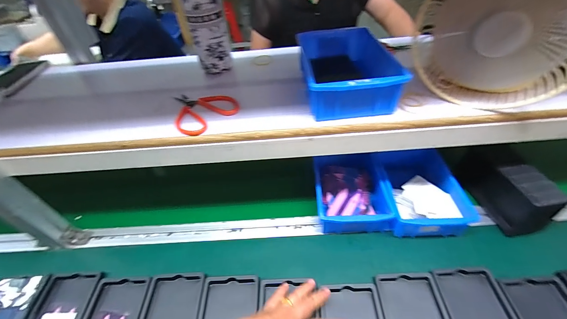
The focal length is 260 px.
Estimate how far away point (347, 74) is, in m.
0.39
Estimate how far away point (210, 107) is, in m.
0.42
